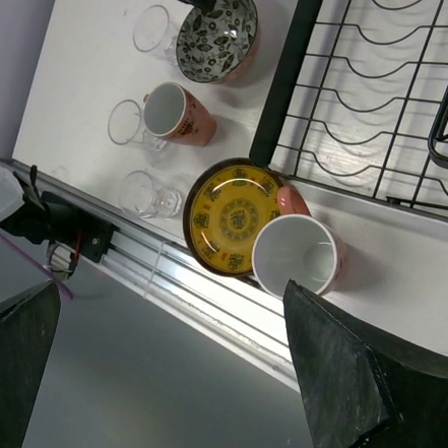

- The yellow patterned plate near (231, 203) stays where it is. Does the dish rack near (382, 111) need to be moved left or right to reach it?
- left
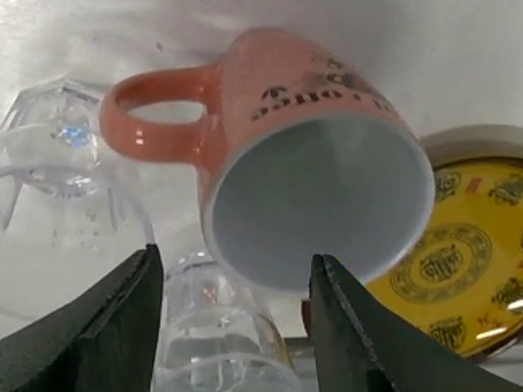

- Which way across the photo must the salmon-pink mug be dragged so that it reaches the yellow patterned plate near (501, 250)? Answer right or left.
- right
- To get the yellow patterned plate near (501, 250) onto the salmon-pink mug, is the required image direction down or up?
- up
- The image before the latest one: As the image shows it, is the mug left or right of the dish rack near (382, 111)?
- left
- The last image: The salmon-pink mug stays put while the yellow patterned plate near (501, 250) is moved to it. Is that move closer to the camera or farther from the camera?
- closer
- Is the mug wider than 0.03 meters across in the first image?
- yes
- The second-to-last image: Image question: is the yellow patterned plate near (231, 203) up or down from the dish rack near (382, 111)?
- down
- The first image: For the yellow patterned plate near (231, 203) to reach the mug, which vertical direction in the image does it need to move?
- up
